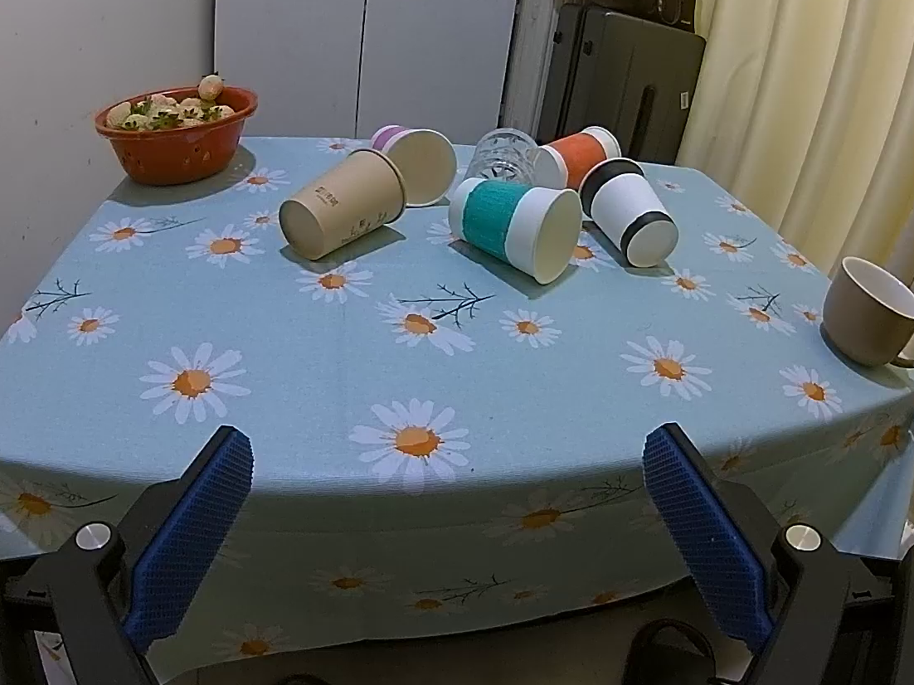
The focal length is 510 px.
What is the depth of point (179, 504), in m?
0.08
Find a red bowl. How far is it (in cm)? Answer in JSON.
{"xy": [156, 157], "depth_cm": 43.1}
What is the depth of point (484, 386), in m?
0.30
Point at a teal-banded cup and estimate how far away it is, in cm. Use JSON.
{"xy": [520, 225], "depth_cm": 37.3}
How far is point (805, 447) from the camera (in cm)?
30.3
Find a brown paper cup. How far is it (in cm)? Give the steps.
Position in the image: (354, 198)
Endpoints: (282, 232), (399, 172)
Size in the image = sqrt((399 - 282)^2 + (232 - 172)^2) = 131 px
Real size: about 10.5 cm
Depth = focal length * real size / size in the image = 510 * 10.5 / 131 = 40.9 cm
